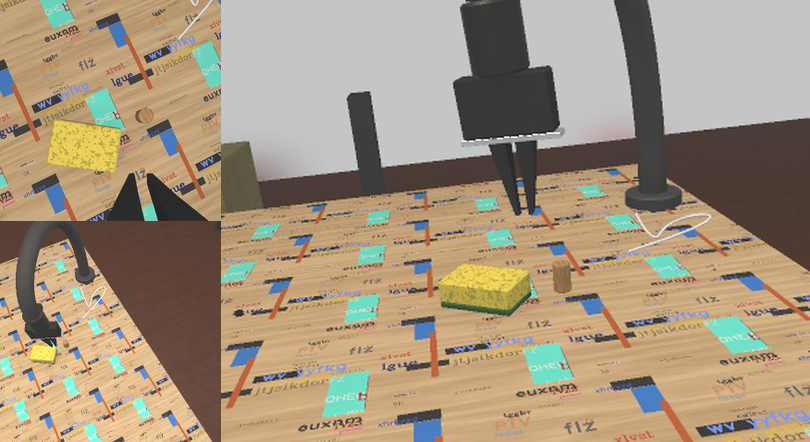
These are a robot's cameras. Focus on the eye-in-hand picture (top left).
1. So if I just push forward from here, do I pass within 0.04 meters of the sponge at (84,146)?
no
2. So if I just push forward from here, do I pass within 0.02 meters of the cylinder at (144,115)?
no
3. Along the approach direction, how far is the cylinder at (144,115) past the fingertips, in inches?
It's 3.2 inches.
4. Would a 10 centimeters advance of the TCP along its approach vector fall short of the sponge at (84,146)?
no
